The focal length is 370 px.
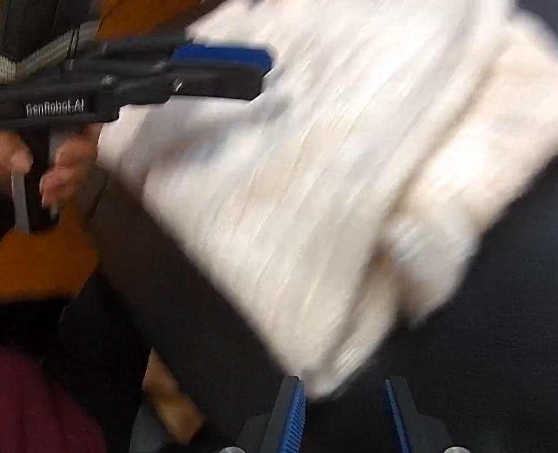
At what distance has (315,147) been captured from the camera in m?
0.202

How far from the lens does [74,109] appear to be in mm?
147

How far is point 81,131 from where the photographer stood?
0.646 ft

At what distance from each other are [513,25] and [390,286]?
0.179m

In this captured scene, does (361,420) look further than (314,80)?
No

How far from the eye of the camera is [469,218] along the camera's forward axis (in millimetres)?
138

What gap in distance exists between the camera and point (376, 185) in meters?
0.161

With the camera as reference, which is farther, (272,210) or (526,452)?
(272,210)

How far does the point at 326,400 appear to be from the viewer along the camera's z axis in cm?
15.5

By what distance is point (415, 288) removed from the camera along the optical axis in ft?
0.463

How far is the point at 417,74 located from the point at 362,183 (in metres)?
0.076

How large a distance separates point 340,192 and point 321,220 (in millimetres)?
16

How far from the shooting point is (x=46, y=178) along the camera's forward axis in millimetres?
206

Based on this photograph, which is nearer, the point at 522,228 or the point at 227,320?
the point at 522,228

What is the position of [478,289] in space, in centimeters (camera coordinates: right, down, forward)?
(8.3, 2.5, 13.5)

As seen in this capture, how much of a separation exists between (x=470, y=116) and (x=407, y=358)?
0.118 metres

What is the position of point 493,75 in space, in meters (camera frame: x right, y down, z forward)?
(0.106, -0.084, 0.156)
